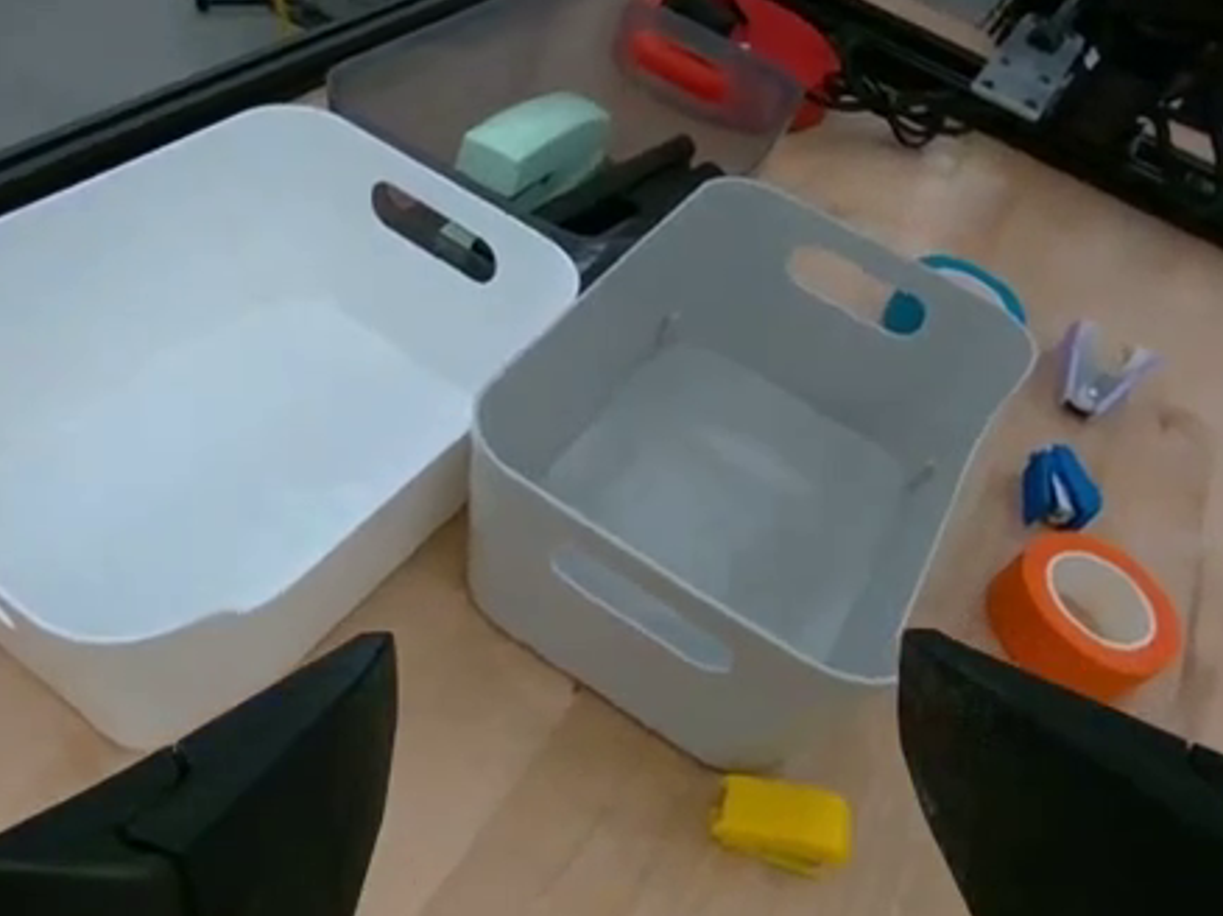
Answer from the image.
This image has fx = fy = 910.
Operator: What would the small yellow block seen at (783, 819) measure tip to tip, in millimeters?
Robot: Roughly 38 mm
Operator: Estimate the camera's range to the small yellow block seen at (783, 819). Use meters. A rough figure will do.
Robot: Roughly 0.26 m
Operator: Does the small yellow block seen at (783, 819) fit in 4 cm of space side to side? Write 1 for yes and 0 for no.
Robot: 1
